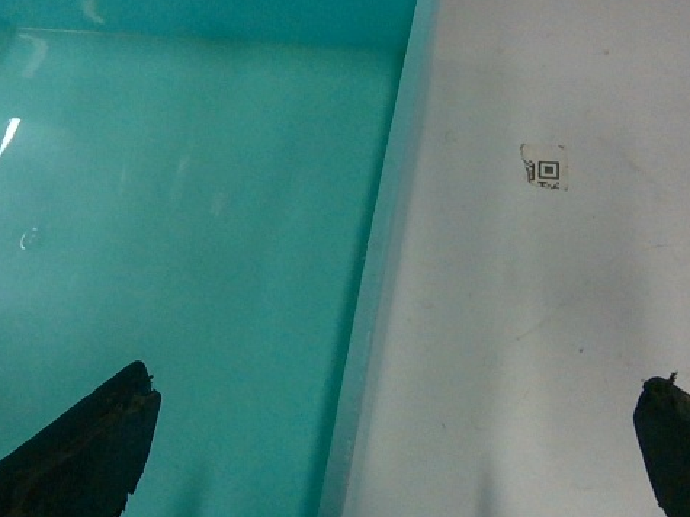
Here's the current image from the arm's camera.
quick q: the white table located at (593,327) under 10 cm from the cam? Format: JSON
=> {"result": false}
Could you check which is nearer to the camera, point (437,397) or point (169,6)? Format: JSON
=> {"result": "point (437,397)"}
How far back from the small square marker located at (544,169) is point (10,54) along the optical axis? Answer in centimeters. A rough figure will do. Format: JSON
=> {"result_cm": 6}
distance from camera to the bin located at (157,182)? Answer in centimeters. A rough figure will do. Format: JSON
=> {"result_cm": 24}
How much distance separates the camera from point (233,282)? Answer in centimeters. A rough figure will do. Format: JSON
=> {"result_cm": 22}
